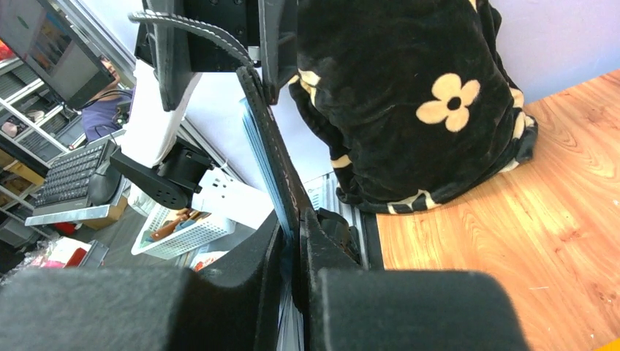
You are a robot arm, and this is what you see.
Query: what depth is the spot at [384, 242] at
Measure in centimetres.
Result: 61.0
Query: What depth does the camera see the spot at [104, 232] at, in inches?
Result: 147.8
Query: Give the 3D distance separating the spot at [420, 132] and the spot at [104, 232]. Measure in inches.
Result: 167.3
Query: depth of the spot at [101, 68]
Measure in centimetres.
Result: 52.0
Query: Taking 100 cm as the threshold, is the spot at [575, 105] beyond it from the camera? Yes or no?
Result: No.
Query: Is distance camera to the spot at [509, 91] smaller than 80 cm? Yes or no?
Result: Yes.
